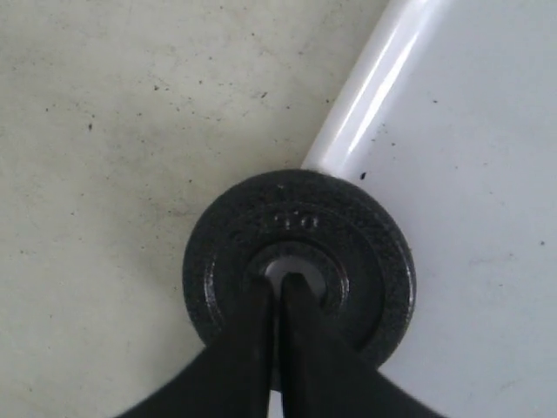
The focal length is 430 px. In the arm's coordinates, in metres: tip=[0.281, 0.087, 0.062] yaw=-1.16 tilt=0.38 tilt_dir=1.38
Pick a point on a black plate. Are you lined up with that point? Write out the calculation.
Black plate: at (348, 236)
Going straight down, the gripper lands at: (310, 257)
Gap right in the image ≈ 0.013 m
Gap up in the image ≈ 0.008 m
Image right, in the arm's axes = (cos(yaw), sin(yaw)) = (cos(-1.16), sin(-1.16)) = (0.399, -0.917)
Image up, in the arm's axes = (-sin(yaw), cos(yaw)) = (0.917, 0.399)
Move = gap right × image right + gap up × image up = 0.013 × (0.399, -0.917) + 0.008 × (0.917, 0.399) = (0.013, -0.009) m
Goal = tip + move = (0.281, 0.087) + (0.013, -0.009) = (0.294, 0.078) m
Length of the move = √(0.013² + (-0.009)²) = 0.016 m
Lined up (within 0.02 m)? 0.016 < 0.02, so yes
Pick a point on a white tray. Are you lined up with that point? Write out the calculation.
White tray: at (487, 157)
Going straight down, the gripper lands at: (310, 257)
Gap right in the image ≈ 0.062 m
Gap up in the image ≈ 0.039 m
Image right, in the arm's axes = (cos(yaw), sin(yaw)) = (cos(-1.16), sin(-1.16)) = (0.399, -0.917)
Image up, in the arm's axes = (-sin(yaw), cos(yaw)) = (0.917, 0.399)
Move = gap right × image right + gap up × image up = 0.062 × (0.399, -0.917) + 0.039 × (0.917, 0.399) = (0.061, -0.041) m
Goal = tip + move = (0.281, 0.087) + (0.061, -0.041) = (0.342, 0.046) m
Length of the move = √(0.061² + (-0.041)²) = 0.073 m
Lined up (within 0.02 m)? 0.073 ≥ 0.02, so no
